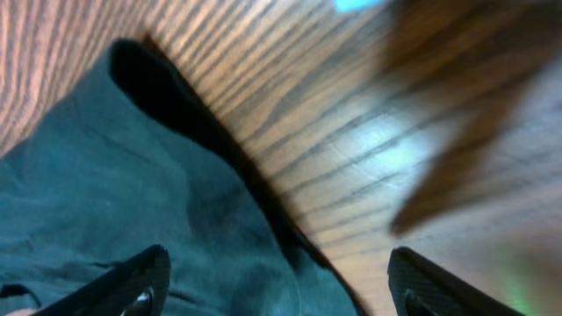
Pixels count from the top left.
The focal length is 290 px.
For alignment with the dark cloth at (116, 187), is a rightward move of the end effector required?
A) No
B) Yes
A) No
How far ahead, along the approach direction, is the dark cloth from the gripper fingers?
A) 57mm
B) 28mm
B) 28mm
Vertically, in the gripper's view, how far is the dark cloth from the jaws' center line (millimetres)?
Up: 12mm.
